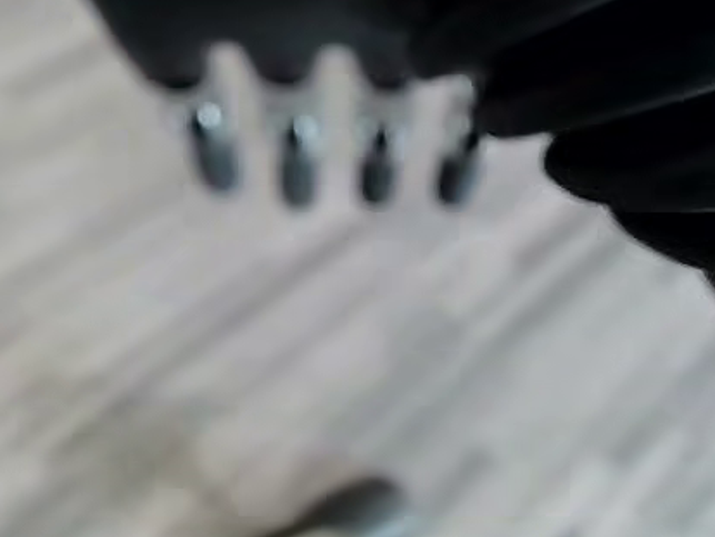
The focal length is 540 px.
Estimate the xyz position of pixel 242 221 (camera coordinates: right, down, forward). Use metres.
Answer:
(-0.133, -0.053, 0.629)

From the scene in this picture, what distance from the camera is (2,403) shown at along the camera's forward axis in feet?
1.691

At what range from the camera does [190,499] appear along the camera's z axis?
0.518 metres

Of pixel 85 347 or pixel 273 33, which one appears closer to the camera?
pixel 273 33

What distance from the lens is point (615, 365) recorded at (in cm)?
68.2

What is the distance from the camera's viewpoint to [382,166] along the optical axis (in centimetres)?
16.5

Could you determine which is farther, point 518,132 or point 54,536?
point 54,536

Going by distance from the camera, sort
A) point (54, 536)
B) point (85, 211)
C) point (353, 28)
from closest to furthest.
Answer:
point (353, 28), point (54, 536), point (85, 211)

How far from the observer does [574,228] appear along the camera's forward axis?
2.423ft

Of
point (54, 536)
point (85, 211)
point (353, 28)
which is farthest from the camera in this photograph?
point (85, 211)

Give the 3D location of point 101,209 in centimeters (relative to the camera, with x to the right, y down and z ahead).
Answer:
(-28.1, -6.4, 60.1)

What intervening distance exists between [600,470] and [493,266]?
0.274 meters

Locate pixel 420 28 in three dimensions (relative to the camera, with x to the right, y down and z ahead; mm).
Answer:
(10, -37, 85)

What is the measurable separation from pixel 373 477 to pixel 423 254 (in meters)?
0.269

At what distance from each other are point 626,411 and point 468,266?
0.870 feet

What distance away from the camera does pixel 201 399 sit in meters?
0.551

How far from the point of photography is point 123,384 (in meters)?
0.542

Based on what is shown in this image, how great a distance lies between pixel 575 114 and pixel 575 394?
0.629 meters

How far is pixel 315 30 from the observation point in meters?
0.099

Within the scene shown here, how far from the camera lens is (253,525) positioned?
0.521 metres

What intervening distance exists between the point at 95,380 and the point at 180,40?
0.517 metres

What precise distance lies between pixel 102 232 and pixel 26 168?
111 mm
